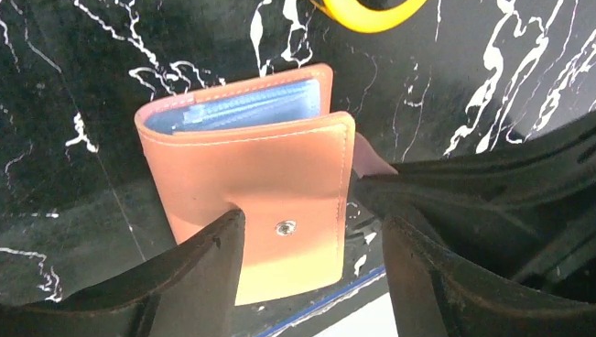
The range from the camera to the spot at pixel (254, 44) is 5.7 inches.
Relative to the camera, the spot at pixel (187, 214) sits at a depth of 5.9 inches.
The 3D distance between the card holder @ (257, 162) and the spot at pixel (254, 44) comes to 1.7 inches.
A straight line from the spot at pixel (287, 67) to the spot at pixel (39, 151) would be 3.6 inches long.
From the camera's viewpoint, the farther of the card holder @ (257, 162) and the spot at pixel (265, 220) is the spot at pixel (265, 220).
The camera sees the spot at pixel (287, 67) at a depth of 6.2 inches.
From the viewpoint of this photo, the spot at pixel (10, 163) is 5.0 inches away.
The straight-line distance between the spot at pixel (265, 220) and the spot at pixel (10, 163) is 3.3 inches.
